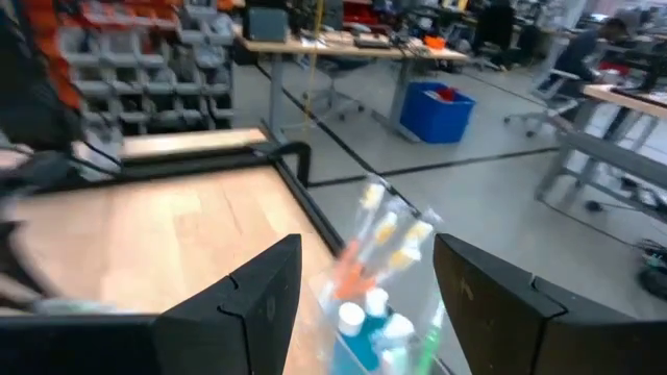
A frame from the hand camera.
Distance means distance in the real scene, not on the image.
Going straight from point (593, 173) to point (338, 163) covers 186cm.
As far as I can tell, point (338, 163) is 254cm from the camera.
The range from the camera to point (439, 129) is 298cm.
